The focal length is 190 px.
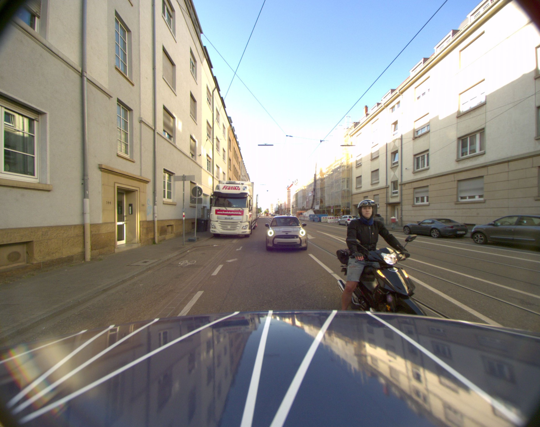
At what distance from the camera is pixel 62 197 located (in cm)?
500

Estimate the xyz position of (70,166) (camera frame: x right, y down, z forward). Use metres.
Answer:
(-5.51, -1.34, 5.21)

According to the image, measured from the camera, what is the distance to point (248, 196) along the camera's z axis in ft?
38.8

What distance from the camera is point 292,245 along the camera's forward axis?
714 centimetres

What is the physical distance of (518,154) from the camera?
430 inches

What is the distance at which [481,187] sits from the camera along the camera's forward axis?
1296 centimetres

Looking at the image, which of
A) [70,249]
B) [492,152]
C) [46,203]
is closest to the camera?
[46,203]

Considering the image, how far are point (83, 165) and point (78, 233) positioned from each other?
6.43ft

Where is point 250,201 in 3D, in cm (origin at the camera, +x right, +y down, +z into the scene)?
(-128, -92, 1208)

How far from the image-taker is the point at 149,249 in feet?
27.4

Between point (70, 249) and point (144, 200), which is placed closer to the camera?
point (70, 249)

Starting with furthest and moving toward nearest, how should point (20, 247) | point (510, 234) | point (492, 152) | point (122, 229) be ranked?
point (492, 152) > point (510, 234) > point (122, 229) > point (20, 247)

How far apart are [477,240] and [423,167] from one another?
10797 millimetres

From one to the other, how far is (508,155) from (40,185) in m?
21.1

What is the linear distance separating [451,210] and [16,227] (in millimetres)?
22365

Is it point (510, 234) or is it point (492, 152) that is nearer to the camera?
point (510, 234)

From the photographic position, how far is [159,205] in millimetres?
9631

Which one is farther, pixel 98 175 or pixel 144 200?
pixel 144 200

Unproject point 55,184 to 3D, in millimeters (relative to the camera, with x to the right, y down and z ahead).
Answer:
(-5472, -795, 4813)

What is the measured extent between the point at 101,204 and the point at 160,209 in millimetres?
3619

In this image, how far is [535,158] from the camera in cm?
1024

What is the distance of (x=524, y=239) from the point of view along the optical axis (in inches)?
314

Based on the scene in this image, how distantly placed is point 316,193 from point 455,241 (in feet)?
135
